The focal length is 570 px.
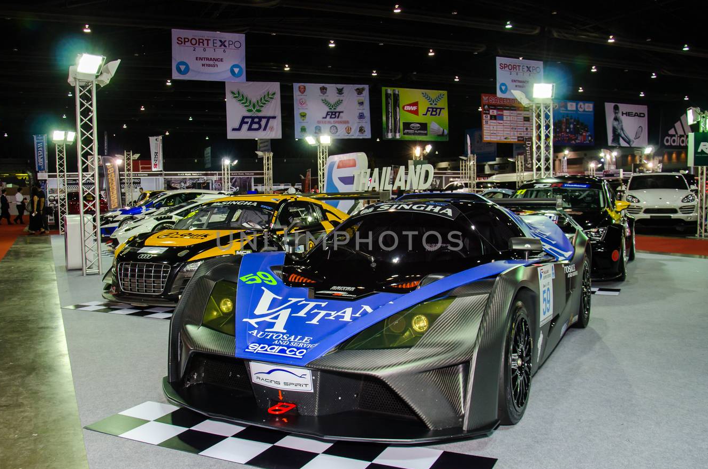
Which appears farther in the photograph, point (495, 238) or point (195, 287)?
point (495, 238)

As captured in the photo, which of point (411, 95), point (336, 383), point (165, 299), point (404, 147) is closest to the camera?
point (336, 383)

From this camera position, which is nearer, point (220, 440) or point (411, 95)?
point (220, 440)

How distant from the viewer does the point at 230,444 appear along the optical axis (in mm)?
2755

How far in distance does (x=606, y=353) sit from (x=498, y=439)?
76.0 inches

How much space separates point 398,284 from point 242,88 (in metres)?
13.7

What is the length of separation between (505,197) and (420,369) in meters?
7.02

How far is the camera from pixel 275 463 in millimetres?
2553

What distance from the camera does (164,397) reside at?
135 inches

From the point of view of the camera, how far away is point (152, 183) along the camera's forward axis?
23543 mm

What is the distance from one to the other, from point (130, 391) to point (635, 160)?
38661 millimetres

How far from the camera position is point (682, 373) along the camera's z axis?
3.85 m

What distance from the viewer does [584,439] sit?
2811 mm

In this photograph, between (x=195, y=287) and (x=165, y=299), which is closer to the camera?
(x=195, y=287)

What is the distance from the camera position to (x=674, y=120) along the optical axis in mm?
28412

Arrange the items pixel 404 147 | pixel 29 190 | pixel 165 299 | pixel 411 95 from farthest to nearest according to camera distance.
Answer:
1. pixel 404 147
2. pixel 29 190
3. pixel 411 95
4. pixel 165 299

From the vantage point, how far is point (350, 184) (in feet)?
47.9

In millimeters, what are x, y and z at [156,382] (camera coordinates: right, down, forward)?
(-1311, 980, 3715)

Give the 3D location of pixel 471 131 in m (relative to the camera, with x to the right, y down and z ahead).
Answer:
(6.71, -5.92, 32.71)

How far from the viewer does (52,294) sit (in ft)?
24.3

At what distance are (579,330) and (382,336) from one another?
3.14m

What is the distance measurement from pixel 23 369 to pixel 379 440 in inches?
123

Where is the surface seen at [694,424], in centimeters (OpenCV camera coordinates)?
(177, 99, 299)
